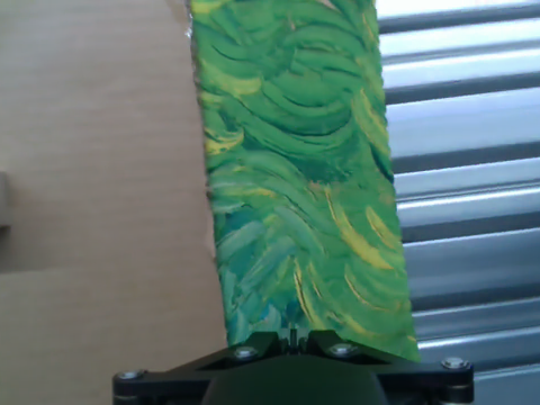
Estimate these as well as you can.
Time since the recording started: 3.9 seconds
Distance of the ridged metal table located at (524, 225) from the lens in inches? 11.1 inches
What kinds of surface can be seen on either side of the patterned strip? There is a plain brown, cardboard-like surface on the left and a ridged, shiny metal one on the right.
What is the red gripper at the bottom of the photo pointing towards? The gripper is black, not red; it points towards the patterned strip.
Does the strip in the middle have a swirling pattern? Yes, it has swirls.
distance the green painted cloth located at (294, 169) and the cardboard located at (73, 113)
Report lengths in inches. 4.8 inches
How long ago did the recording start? The recording started 3.9 seconds ago.
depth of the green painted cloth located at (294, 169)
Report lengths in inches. 11.2 inches
